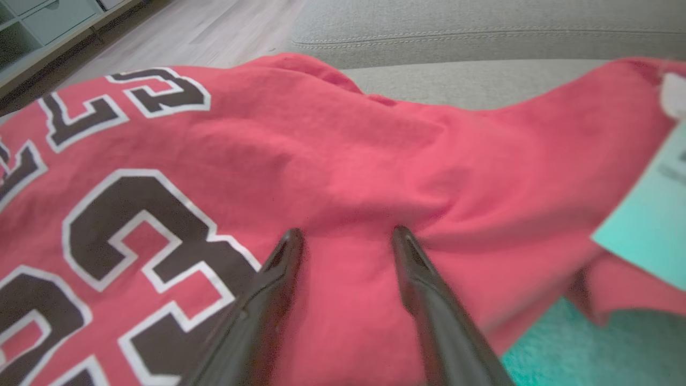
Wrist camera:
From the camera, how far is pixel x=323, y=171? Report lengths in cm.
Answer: About 10.4cm.
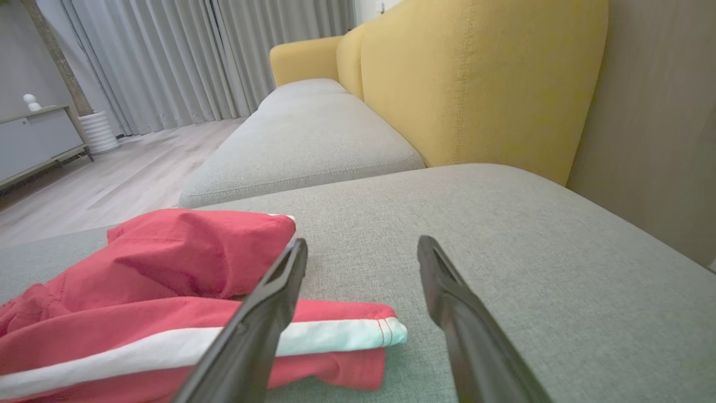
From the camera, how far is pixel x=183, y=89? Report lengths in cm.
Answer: About 308.9cm.
